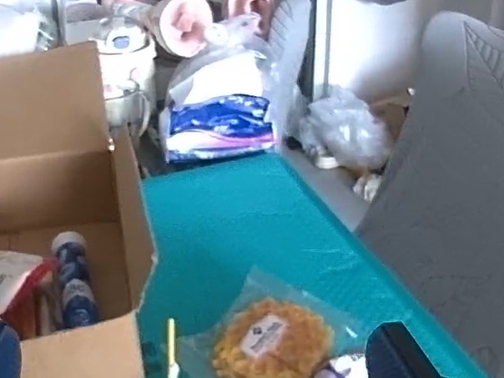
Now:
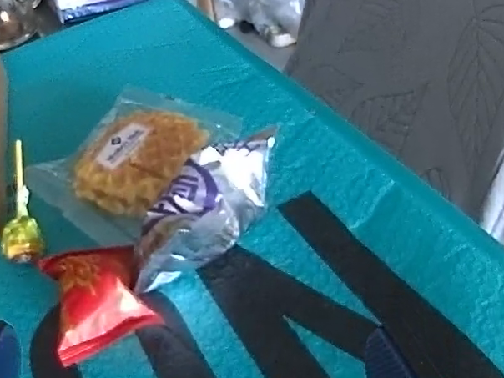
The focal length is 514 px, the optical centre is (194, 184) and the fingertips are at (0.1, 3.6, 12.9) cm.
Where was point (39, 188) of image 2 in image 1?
[186, 364]
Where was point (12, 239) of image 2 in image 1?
out of view
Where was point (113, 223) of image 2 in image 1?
out of view
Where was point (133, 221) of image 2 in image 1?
out of view
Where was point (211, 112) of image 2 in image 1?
[333, 309]
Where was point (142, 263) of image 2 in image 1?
out of view
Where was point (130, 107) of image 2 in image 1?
[260, 291]
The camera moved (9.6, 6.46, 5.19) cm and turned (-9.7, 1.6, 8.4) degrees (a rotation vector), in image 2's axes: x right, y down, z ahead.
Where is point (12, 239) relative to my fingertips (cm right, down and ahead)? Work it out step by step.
Match in image 1: out of view, so can't triangulate
Depth by eye ≈ 28.1 cm
Right of the camera ≈ -10.5 cm
Down from the camera ≈ 3.2 cm
Offset = (right, down, depth) - fingertips = (-10.5, 3.2, 28.1) - (0.1, 3.6, 12.9) = (-10.6, -0.4, 15.2) cm
Between the fingers? no
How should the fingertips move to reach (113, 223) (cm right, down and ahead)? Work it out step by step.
Match in image 1: out of view, so can't triangulate
Depth by eye ≈ 29.8 cm
Right of the camera = (x - centre x) * depth / focal length = (113 - 194) * 29.8 / 514 = -4.7 cm
Down from the camera = (y - centre y) * depth / focal length = (223 - 184) * 29.8 / 514 = 2.3 cm
Offset = (right, down, depth) - fingertips = (-4.7, 2.3, 29.8) - (0.1, 3.6, 12.9) = (-4.8, -1.3, 16.9) cm
Between the fingers? no
